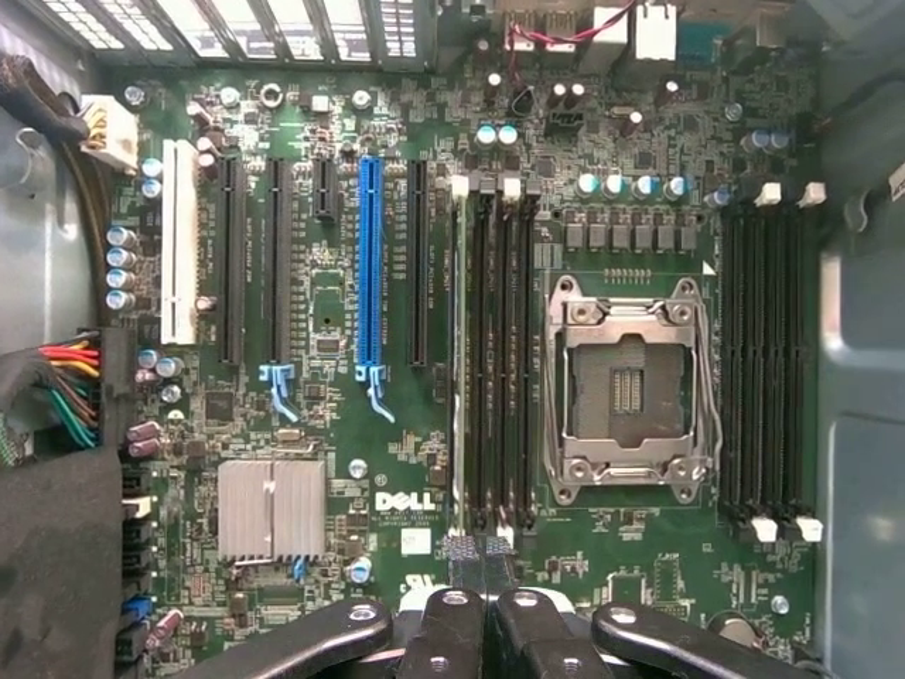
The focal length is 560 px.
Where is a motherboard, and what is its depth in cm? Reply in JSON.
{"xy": [434, 307], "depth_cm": 25.3}
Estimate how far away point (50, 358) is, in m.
0.20
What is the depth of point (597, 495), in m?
0.26
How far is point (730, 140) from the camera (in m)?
0.26
